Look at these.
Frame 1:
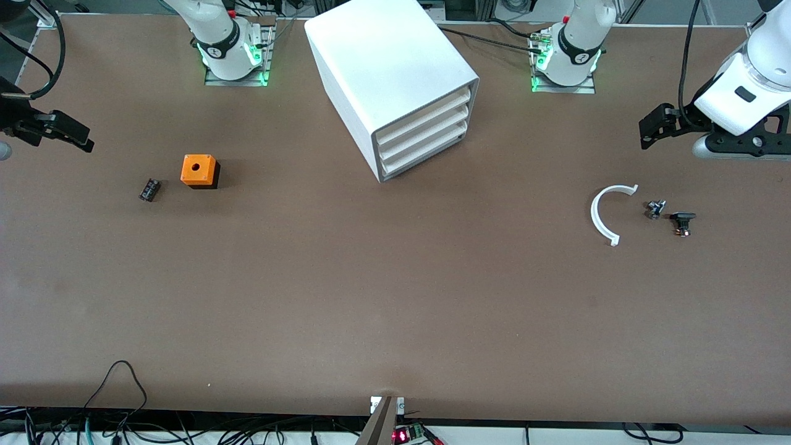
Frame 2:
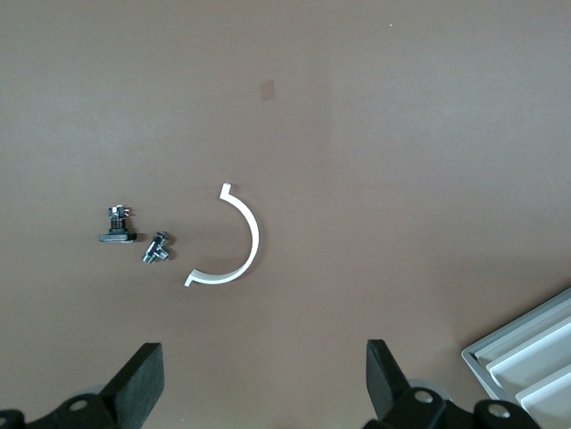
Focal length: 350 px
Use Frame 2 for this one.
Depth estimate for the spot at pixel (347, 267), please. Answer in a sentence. The camera depth at the spot at pixel (347, 267) is 0.599 meters.
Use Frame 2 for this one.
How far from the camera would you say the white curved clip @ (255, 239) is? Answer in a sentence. From the lens, the white curved clip @ (255, 239) is about 0.587 meters away.
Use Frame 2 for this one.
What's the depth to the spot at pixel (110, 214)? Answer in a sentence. The distance between the lens and the spot at pixel (110, 214) is 0.596 meters.
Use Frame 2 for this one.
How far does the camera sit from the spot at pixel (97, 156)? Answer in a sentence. The spot at pixel (97, 156) sits 0.590 meters from the camera.
